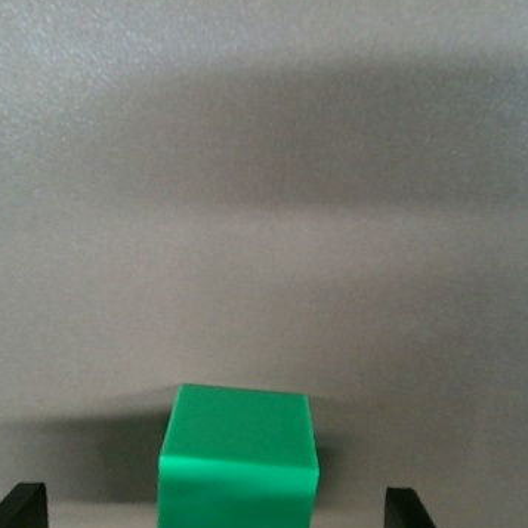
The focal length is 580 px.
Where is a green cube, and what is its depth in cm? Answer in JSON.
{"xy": [240, 471], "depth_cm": 11.8}
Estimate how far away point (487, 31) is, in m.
0.120
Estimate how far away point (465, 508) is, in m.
0.157
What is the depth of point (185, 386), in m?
0.148
